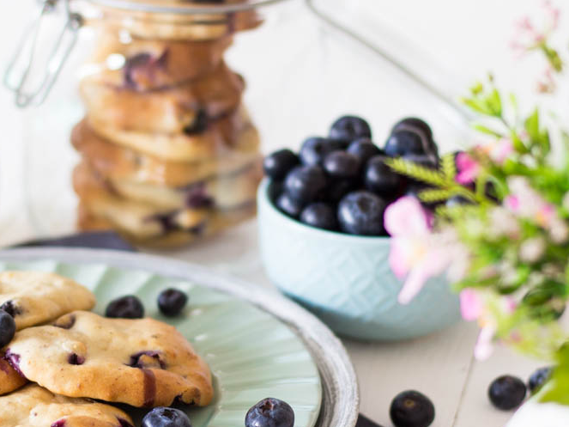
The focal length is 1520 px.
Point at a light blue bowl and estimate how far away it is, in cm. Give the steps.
Pixel: (348, 280)
Endpoints: (260, 234), (445, 326)
Size in the image = √((445 - 260)² + (326 - 234)²) = 207 px
Physical size ≈ 9.8 cm
Distance from the camera = focal length × physical size / size in the image = 1520 × 9.8 / 207 = 72.0 cm
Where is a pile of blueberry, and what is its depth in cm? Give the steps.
Pixel: (348, 175)
Endpoints: (270, 198), (435, 148)
Size in the image = √((435 - 270)² + (198 - 148)²) = 172 px
Physical size ≈ 8.2 cm
Distance from the camera = focal length × physical size / size in the image = 1520 × 8.2 / 172 = 72.5 cm
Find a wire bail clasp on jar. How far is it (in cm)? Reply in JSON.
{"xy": [32, 42], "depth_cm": 79.6}
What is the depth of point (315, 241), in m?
0.716
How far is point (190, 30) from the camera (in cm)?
76.5
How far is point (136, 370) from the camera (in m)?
0.619
